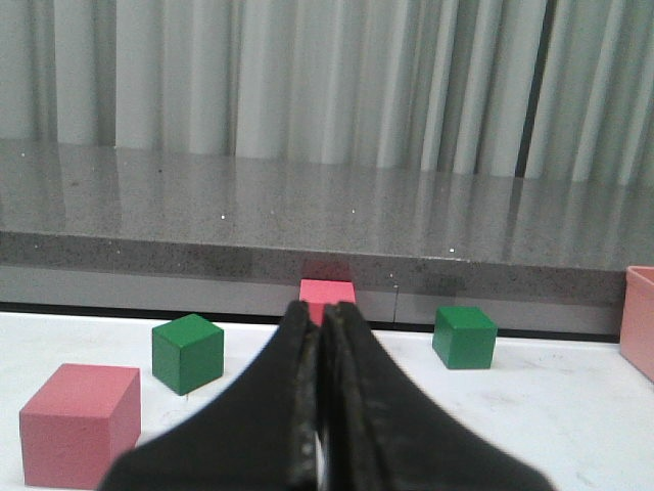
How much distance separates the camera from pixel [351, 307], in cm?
12.0 cm
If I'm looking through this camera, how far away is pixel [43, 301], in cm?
58.9 cm
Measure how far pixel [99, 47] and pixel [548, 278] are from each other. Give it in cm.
103.9 cm
